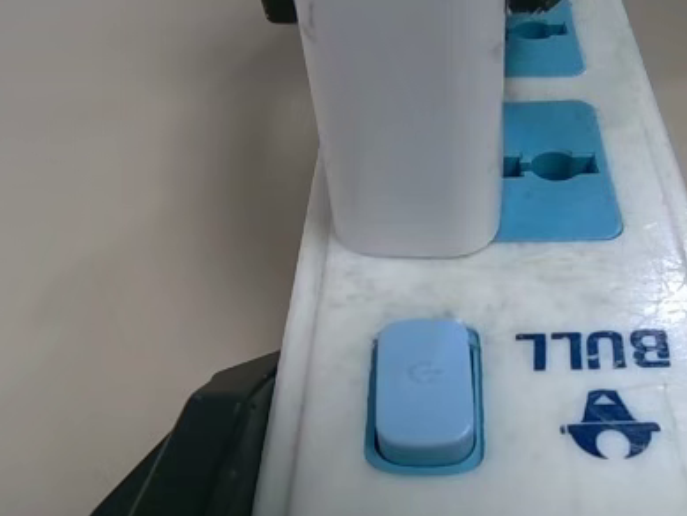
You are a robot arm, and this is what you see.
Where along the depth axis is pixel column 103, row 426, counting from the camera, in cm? 11.6 centimetres.
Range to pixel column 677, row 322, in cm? Roughly 7.9 centimetres from the viewpoint.
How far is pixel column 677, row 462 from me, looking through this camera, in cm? Its depth is about 6.7 centimetres.
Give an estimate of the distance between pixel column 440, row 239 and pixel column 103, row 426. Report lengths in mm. approx 65 millimetres
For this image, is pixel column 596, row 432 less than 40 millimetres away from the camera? no
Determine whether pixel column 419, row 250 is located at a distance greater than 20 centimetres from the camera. no
